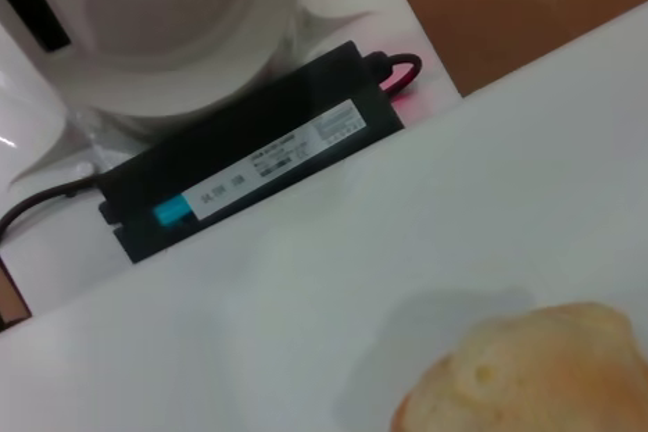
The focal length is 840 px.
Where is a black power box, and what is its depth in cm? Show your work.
Position in the image: (322, 113)
Opposite edges: (108, 222), (380, 83)
Apparent size = sqrt((380 - 108)^2 + (222 - 83)^2) = 305 px
Real size ≈ 23.5 cm
Depth = focal length * real size / apparent size = 840 * 23.5 / 305 = 64.7 cm
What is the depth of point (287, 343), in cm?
19.7
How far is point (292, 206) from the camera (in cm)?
20.2
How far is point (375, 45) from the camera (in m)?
0.71
